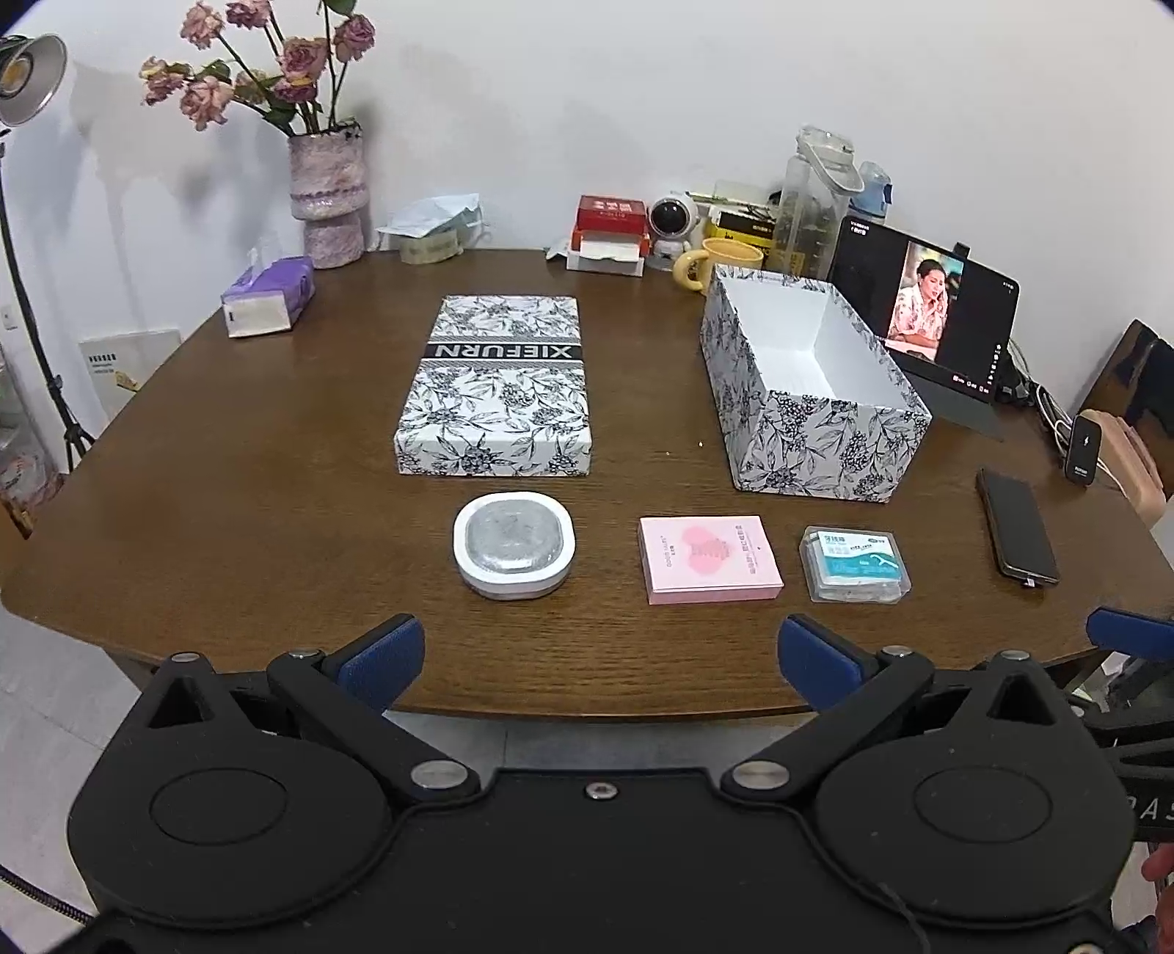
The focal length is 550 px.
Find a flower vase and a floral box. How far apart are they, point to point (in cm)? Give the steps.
Flower vase: at (328, 170), depth ≈ 65.6 cm
Floral box: at (495, 402), depth ≈ 45.5 cm
Gap in the image plane ≈ 51.9 cm
Depth gap = 65.6 − 45.5 = 20.1 cm
Total distance = √(gap in the image plane² + depth gap²) = √(51.9² + 20.1²) = 55.7 cm
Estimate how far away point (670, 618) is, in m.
0.356
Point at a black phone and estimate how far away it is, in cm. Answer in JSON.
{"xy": [1021, 541], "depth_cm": 41.8}
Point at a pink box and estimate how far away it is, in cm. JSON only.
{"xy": [695, 558], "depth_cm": 37.3}
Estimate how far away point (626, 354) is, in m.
0.611
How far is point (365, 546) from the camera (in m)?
0.376
